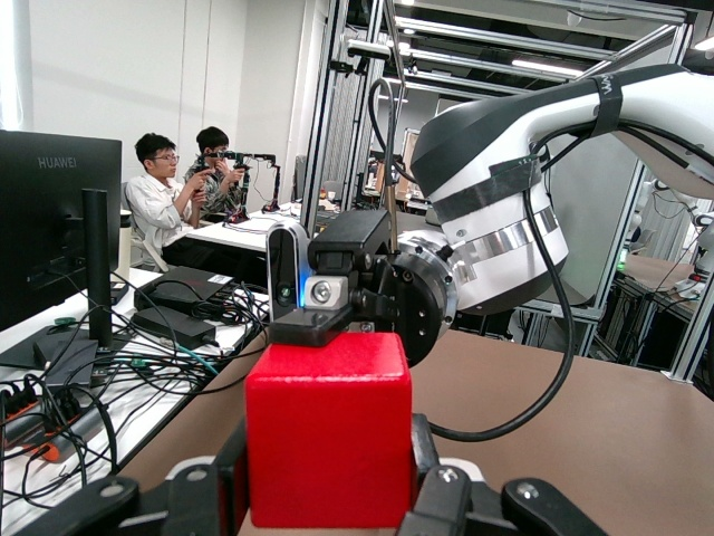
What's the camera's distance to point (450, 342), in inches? 49.5in.
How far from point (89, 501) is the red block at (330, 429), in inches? 2.4in.
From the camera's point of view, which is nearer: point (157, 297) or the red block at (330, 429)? The red block at (330, 429).
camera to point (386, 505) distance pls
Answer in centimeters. 13.0cm.
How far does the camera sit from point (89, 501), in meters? 0.101m.
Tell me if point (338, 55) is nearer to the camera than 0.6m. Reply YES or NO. NO.
